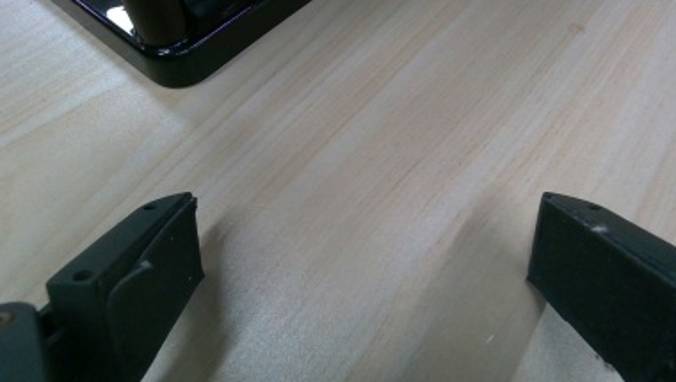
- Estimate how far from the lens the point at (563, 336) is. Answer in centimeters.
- The depth at the point at (563, 336) is 9.8 cm.
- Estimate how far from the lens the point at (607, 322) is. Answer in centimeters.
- The depth at the point at (607, 322) is 7.0 cm.
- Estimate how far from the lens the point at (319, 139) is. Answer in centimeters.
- The depth at the point at (319, 139) is 12.1 cm.
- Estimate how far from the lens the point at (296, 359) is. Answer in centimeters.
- The depth at the point at (296, 359) is 9.3 cm.
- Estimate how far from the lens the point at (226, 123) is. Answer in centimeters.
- The depth at the point at (226, 123) is 12.3 cm.
